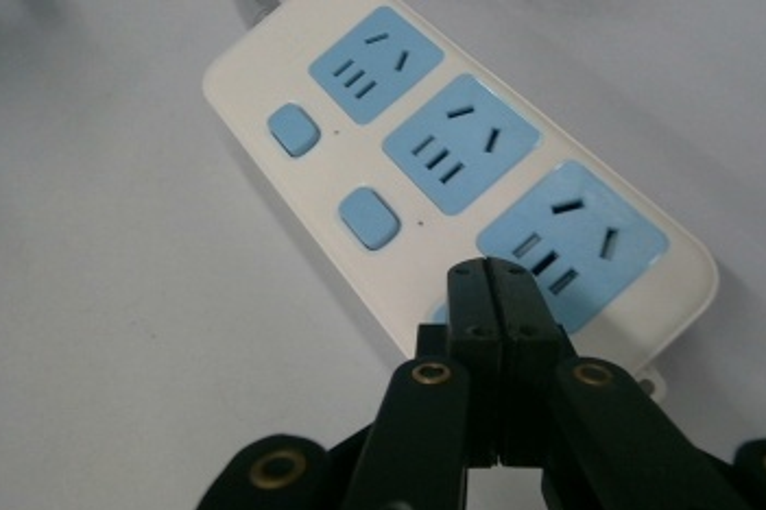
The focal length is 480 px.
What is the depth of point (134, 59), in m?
0.22
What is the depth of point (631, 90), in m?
0.16
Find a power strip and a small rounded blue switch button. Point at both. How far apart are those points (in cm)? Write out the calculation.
Power strip: pixel (424, 173), depth: about 13.1 cm
Small rounded blue switch button: pixel (293, 127), depth: about 14.5 cm
Gap across the image: about 4.4 cm
Depth gap = 14.5 - 13.1 = 1.4 cm
Total distance = sqrt(gap across the image^2 + depth gap^2) = sqrt(4.4^2 + 1.4^2) = 4.6 cm
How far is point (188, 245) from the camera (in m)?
0.18
